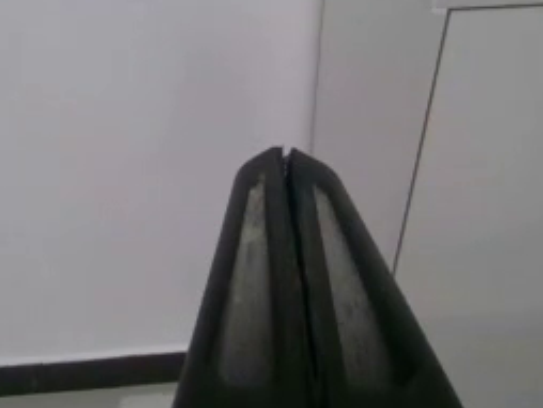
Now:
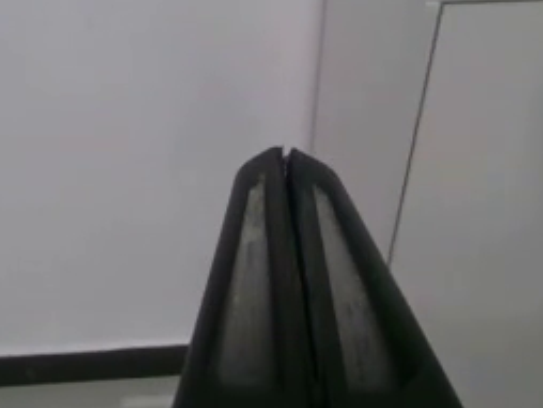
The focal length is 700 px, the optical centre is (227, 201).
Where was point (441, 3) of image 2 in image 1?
[448, 9]
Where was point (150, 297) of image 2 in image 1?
[148, 305]
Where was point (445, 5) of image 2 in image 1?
[453, 11]
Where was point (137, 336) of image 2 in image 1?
[136, 344]
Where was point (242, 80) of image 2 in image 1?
[240, 84]
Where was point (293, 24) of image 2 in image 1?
[292, 26]
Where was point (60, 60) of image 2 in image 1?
[52, 66]
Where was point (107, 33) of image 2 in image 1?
[100, 37]
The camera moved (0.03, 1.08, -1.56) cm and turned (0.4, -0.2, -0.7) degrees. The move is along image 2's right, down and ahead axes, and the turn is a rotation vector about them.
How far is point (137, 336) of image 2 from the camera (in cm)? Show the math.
In image 1: (136, 344)
Lens distortion: small
Corrected for the turn = (136, 344) rotated by (-0.4, 0.2, 0.7) degrees = (137, 348)
Shift in y = 348 − 336 = 12 px
Pixels from centre = 348 − 201 = 147 px
Depth = (focal length × move down − pixels from centre × move ahead) / shift = (700 × 1.08 − 147 × (-1.56)) / 12 = (756 − (-229.32)) / 12 = 985.32 / 12 = 82.1 cm
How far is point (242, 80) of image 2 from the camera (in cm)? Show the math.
In image 1: (240, 84)
Lens distortion: small
Corrected for the turn = (240, 84) rotated by (-0.4, 0.2, 0.7) degrees = (244, 89)
Shift in y = 89 − 80 = 9 px, too small to triangulate
Depth ≈ 62.3 cm
